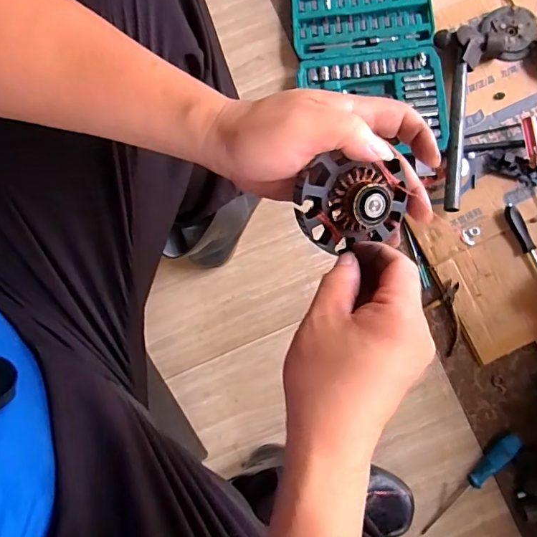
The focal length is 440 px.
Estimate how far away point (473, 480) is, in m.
0.63
